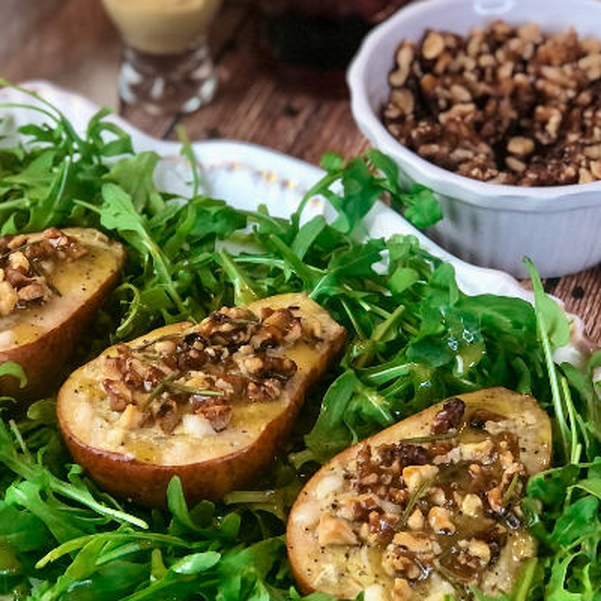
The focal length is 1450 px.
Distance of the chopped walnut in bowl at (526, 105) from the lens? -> Roughly 18.1 inches.
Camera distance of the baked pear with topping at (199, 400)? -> Roughly 14.5 inches.
